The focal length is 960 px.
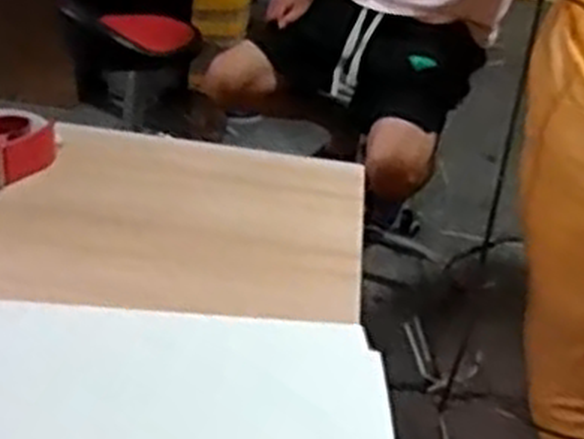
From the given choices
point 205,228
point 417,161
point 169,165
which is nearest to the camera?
point 205,228

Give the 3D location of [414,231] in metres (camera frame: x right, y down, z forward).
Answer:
(0.349, 0.033, 2.786)

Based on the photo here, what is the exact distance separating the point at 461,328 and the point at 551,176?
2.074ft

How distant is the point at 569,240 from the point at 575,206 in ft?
0.248

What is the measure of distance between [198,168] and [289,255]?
0.236m

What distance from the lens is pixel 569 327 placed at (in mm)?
1848

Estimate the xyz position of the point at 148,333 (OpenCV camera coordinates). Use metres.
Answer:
(-0.097, 0.077, 0.649)

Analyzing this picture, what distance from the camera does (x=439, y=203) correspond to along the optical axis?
2.854 metres

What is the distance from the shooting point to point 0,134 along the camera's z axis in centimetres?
128.1

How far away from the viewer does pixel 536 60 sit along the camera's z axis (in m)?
1.846

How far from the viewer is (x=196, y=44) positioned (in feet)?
8.532

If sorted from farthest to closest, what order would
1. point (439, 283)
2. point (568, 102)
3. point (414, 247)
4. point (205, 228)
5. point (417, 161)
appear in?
point (414, 247), point (439, 283), point (417, 161), point (568, 102), point (205, 228)

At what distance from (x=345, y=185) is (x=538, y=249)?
65.3 cm

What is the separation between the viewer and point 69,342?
2.049 feet

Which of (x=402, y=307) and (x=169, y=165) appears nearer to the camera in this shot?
(x=169, y=165)

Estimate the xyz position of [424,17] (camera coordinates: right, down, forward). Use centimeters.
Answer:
(29.5, -45.1, 212.9)

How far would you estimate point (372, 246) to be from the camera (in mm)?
2578

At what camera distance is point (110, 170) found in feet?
4.211

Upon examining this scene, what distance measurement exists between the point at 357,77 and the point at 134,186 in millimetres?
1038

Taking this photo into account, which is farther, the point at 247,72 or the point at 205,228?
the point at 247,72

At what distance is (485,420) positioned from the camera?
2140mm

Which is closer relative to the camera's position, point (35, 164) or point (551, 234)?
point (35, 164)

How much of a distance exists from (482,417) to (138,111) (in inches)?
47.93
